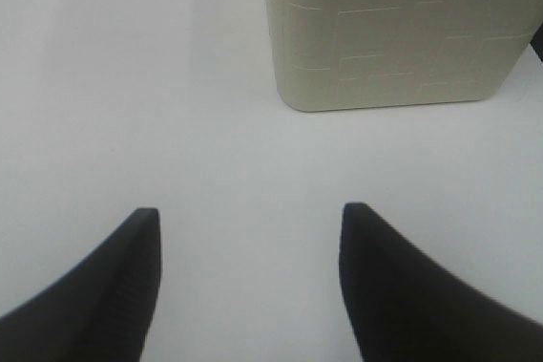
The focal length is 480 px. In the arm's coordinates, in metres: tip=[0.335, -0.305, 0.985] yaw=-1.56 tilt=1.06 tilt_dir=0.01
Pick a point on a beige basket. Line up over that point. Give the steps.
Beige basket: pixel (390, 29)
Spot straight below the gripper: below the image
Error right in the image: about 0.118 m
Error up in the image: about 0.237 m
Image right, in the arm's axes = (cos(yaw), sin(yaw)) = (cos(-1.56), sin(-1.56)) = (0.011, -1.000)
Image up, in the arm's axes = (-sin(yaw), cos(yaw)) = (1.000, 0.011)
Move = error right * image right + error up * image up = 0.118 * (0.011, -1.000) + 0.237 * (1.000, 0.011) = (0.238, -0.115) m
Goal = tip + move = (0.335, -0.305) + (0.238, -0.115) = (0.573, -0.420) m
Length of the move = sqrt(0.238^2 + (-0.115)^2) = 0.264 m
Lined up already (within 0.02 m)? 0.264 >= 0.02, so no
